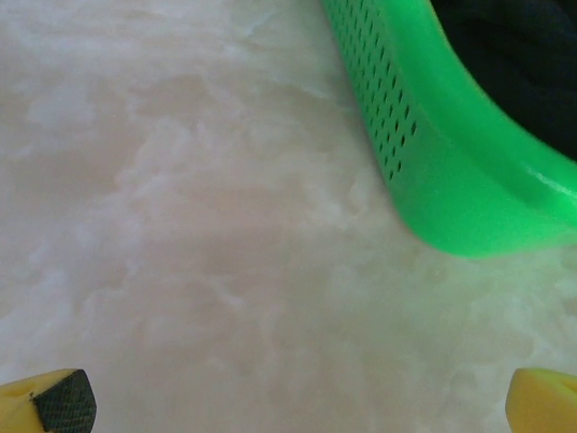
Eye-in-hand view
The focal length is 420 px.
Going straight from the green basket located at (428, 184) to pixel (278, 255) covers 67 mm.
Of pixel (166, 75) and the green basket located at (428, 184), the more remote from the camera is pixel (166, 75).
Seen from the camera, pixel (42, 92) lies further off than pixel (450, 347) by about 31 mm.
